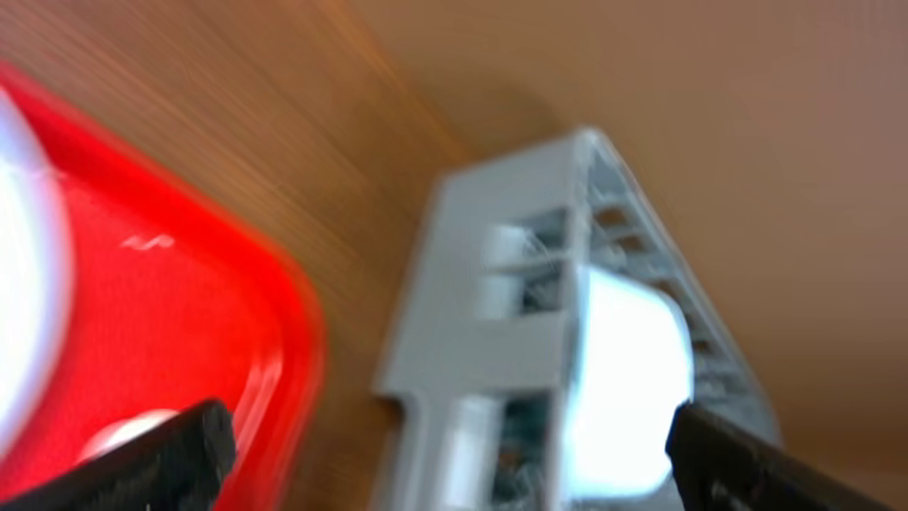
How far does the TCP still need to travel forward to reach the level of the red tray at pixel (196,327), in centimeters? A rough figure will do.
I'd say 8 centimeters.
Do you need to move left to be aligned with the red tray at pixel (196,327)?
yes
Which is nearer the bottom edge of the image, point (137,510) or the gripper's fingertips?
Point (137,510) is nearer the bottom of the image than the gripper's fingertips.
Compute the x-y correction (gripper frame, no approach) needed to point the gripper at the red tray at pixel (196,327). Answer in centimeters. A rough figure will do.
It's 10 centimeters left and 3 centimeters down in the gripper's frame.
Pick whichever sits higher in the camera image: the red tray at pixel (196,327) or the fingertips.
In the camera image, the red tray at pixel (196,327) appears higher than the fingertips.
